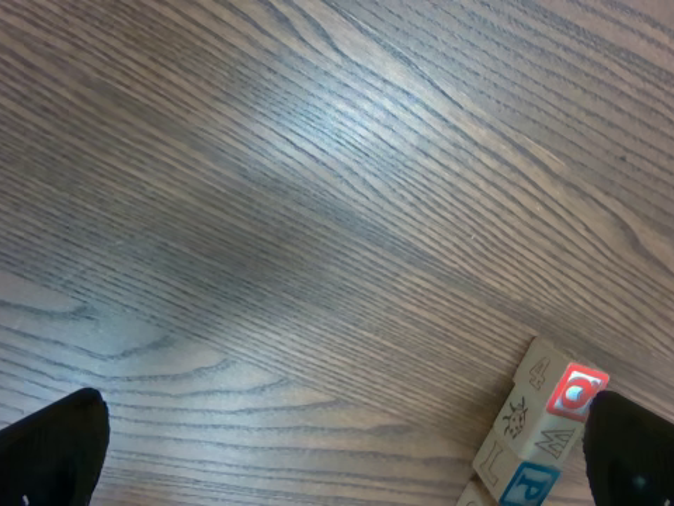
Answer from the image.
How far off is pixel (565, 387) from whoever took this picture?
Approx. 9.3 inches

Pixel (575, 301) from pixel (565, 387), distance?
Approx. 2.0 inches

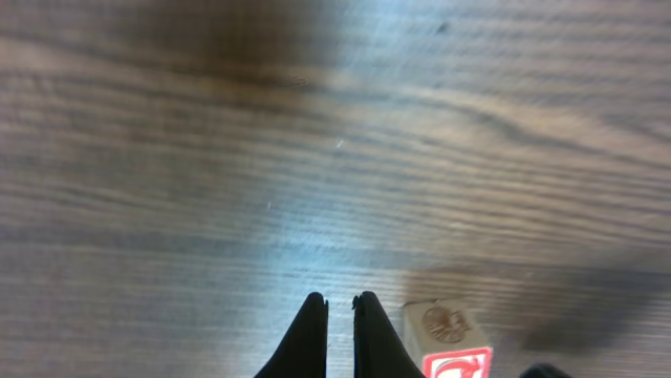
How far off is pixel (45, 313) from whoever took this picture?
Approx. 6.0 inches

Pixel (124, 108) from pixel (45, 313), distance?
Approx. 4.2 inches

